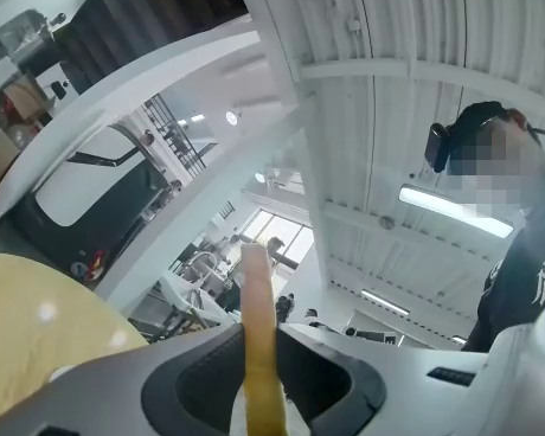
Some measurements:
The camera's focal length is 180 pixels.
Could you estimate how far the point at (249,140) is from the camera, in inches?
roughly 50.1 in
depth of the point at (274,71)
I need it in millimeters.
roughly 1373 mm
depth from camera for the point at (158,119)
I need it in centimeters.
roughly 495.0 cm
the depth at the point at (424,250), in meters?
roughly 1.919 m
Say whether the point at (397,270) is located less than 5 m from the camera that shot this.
yes
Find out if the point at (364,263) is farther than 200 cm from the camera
yes
